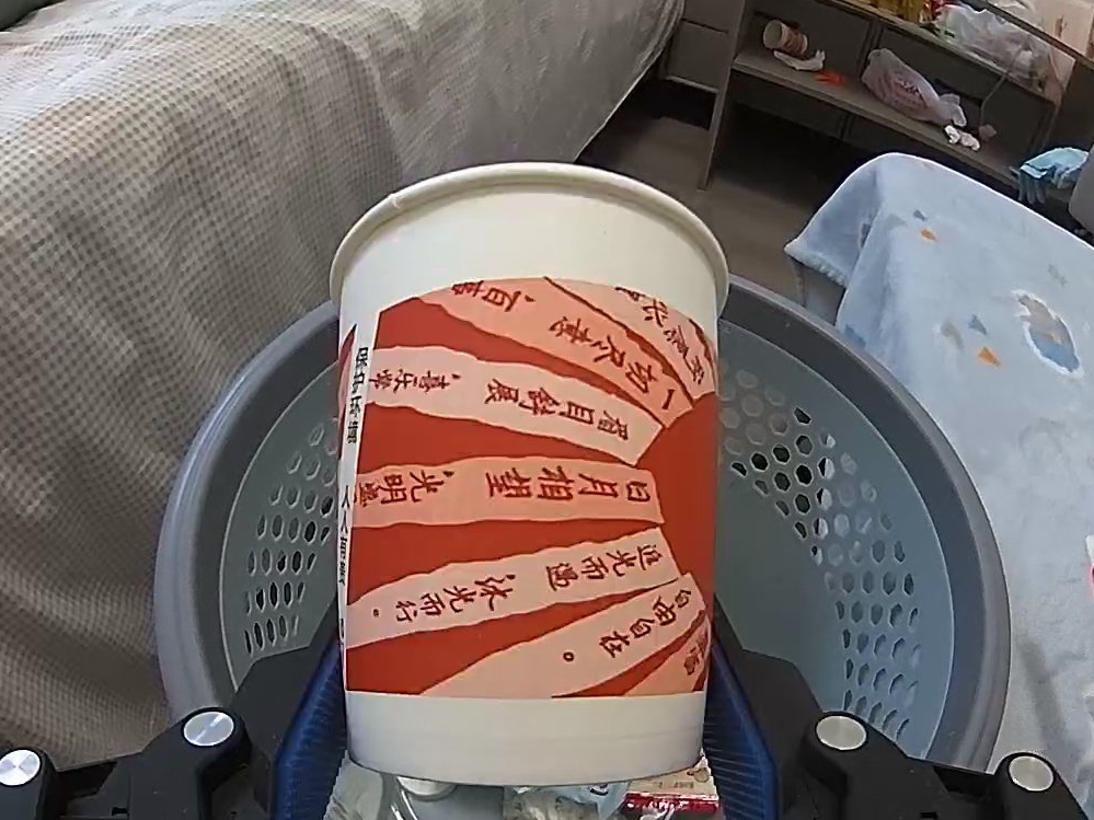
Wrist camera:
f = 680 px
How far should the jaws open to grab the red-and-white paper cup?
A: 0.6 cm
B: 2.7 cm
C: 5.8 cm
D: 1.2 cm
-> C
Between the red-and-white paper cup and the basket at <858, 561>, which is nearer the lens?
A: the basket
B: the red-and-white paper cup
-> B
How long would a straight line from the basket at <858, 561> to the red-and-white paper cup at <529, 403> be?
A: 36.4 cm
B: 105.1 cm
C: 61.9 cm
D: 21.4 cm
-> D
